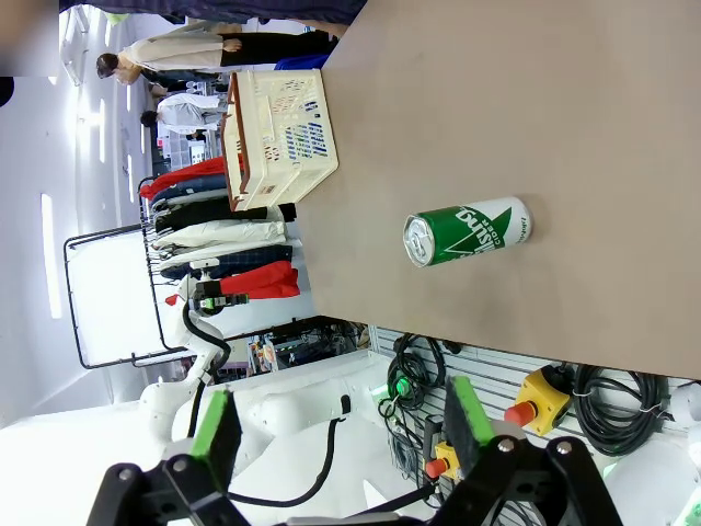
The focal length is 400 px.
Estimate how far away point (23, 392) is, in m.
1.90
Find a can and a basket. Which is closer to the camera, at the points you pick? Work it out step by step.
Can: at (439, 236), depth ≈ 34.5 cm
Basket: at (276, 123), depth ≈ 79.9 cm
Comparison: 34.5 < 79.9
Closer to the camera: can
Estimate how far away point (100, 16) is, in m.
4.37
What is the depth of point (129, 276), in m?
2.58
